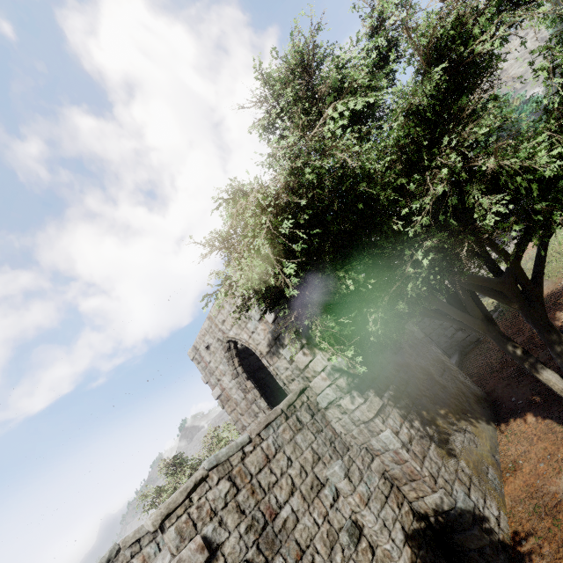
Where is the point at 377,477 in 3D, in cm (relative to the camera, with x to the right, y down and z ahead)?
(246, 500, 719)

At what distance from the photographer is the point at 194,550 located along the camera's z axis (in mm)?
4875

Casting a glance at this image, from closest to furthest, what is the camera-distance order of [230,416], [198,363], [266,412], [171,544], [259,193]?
[259,193], [171,544], [266,412], [230,416], [198,363]

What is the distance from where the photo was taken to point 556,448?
24.2 feet

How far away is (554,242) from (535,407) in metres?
10.8

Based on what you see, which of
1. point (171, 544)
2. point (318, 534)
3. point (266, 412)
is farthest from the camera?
point (266, 412)

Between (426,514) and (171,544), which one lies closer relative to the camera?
(171,544)

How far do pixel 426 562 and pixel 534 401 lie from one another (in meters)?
6.06

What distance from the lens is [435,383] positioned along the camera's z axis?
9805mm

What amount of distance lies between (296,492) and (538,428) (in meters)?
7.40

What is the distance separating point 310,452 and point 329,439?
796 millimetres

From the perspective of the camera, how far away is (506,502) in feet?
24.2

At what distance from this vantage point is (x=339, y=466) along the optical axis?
690cm

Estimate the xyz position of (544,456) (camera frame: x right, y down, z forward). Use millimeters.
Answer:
(6979, 4649, 7457)

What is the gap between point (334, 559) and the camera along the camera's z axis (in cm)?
582

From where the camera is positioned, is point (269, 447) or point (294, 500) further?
point (269, 447)

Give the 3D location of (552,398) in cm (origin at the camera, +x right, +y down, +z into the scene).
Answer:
(827, 359, 861)

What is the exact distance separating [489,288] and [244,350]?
1064cm

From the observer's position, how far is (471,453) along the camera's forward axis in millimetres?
8117

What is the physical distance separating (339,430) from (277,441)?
2083 millimetres

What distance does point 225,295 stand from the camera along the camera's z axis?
7.19 meters

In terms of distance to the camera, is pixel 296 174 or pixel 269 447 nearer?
pixel 296 174

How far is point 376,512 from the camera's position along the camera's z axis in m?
6.58
